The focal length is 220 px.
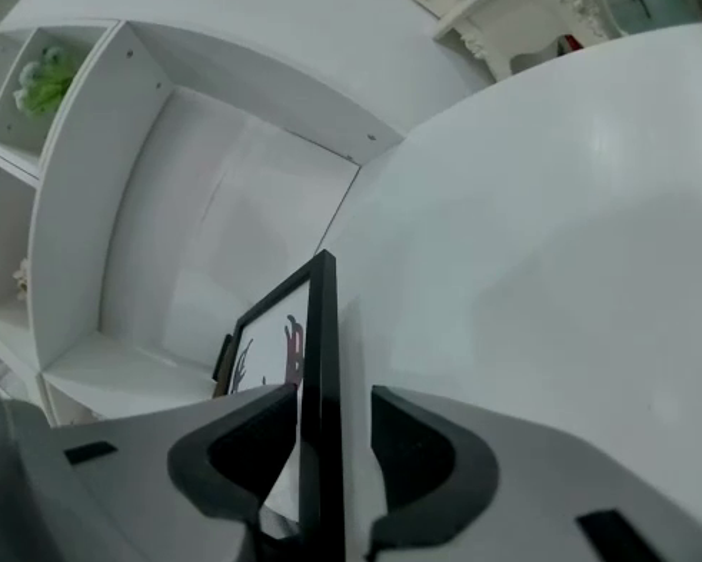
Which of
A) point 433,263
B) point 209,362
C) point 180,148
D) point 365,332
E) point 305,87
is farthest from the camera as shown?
point 209,362

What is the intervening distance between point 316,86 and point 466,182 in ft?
0.864

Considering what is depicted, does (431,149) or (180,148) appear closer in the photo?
(431,149)

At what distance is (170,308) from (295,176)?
462 millimetres

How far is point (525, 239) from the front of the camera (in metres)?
0.086

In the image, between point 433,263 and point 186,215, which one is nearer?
point 433,263

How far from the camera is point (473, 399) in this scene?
0.078 meters

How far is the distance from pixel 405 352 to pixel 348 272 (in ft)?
0.494

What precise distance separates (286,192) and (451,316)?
0.450m

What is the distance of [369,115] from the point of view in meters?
0.268

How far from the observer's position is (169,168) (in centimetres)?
37.4

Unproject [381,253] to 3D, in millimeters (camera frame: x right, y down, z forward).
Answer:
(29, -26, 209)

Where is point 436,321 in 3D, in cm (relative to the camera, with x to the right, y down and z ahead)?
(4.8, 2.2, 11.6)

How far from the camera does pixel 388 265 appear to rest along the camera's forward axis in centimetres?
18.8

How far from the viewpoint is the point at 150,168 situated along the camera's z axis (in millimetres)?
357

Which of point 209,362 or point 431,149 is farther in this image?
point 209,362

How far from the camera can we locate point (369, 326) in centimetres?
17.1

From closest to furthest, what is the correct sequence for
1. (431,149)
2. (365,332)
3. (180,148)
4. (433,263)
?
(433,263), (365,332), (431,149), (180,148)

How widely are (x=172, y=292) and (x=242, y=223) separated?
262 mm

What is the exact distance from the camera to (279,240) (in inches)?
18.40

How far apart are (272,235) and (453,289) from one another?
1.424 feet

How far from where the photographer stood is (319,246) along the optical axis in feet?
1.558

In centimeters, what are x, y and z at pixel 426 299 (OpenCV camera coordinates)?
(4.7, 1.1, 13.0)
